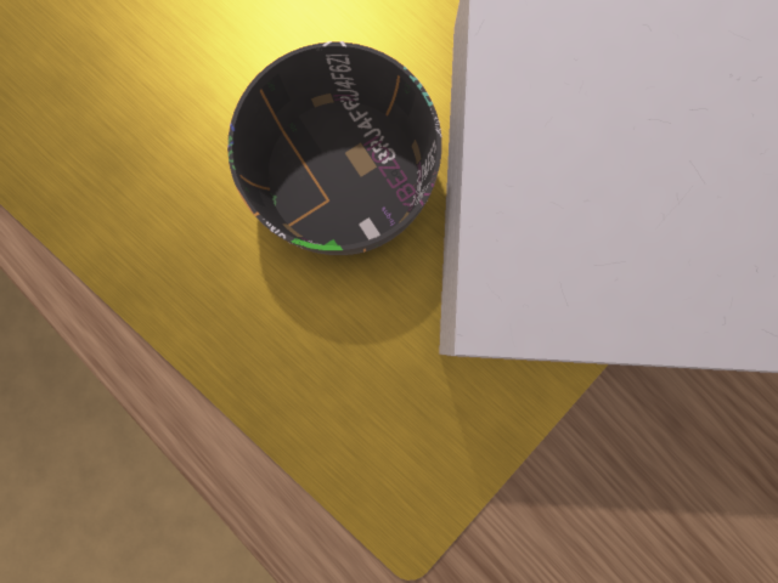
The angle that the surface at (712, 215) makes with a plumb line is 90°.
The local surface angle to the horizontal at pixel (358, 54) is 87°.
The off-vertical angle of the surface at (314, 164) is 90°.
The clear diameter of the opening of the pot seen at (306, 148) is 11.4 cm.
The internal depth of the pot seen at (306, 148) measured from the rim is 6.0 cm.
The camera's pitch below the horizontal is 85°.
